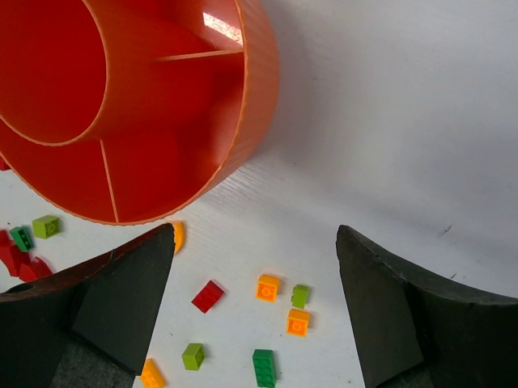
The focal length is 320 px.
Is the orange divided bowl at pixel (135, 101) more or less of a hazard to an arm working on the right side of the view than to one on the left?
=> Less
Starting a slow upward pan at the bottom of the picture, which would a viewer see before the other: the red lego at pixel (211, 294) or the small green lego at pixel (263, 357)?
=> The small green lego
Which is safer from a crop that removes the top part of the photo, the red lego at pixel (211, 294) or the small green lego at pixel (263, 357)?
=> The small green lego
